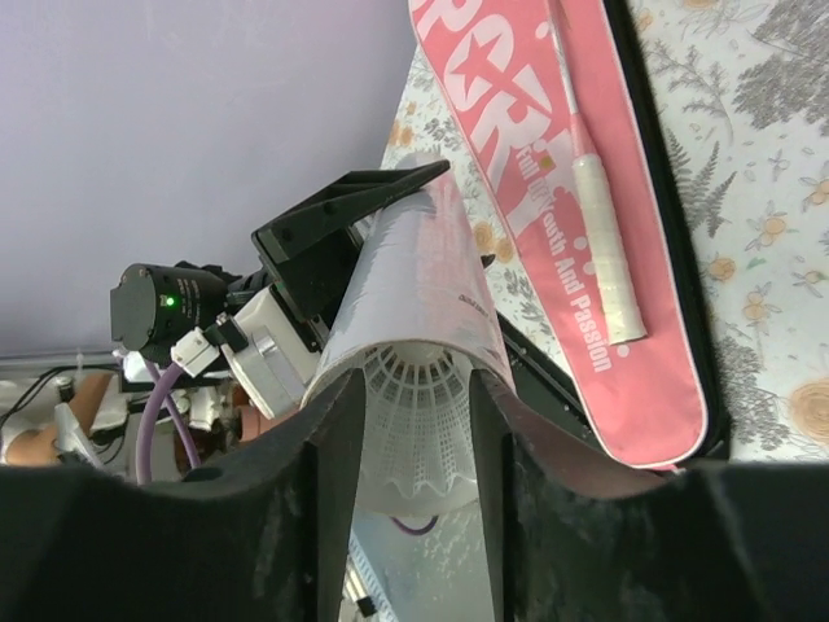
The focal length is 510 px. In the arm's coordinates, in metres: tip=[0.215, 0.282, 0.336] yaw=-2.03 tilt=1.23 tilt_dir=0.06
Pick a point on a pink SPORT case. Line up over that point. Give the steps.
Pink SPORT case: at (649, 391)
Going straight down, the gripper lands at: (806, 366)
Gap right in the picture ≈ -0.102 m
Gap up in the picture ≈ -0.020 m
Picture right, in the arm's axes = (cos(yaw), sin(yaw)) = (cos(-2.03), sin(-2.03)) = (-0.443, -0.896)
Picture up, in the arm's axes = (-sin(yaw), cos(yaw)) = (0.896, -0.443)
Move = gap right * picture right + gap up * picture up = -0.102 * (-0.443, -0.896) + (-0.020) * (0.896, -0.443) = (0.027, 0.100) m
Target = tip + move = (0.215, 0.282) + (0.027, 0.100) = (0.242, 0.382) m
Length of the move = sqrt(0.027^2 + 0.100^2) = 0.104 m
Lined up before the move (within 0.02 m)? 0.104 >= 0.02, so no
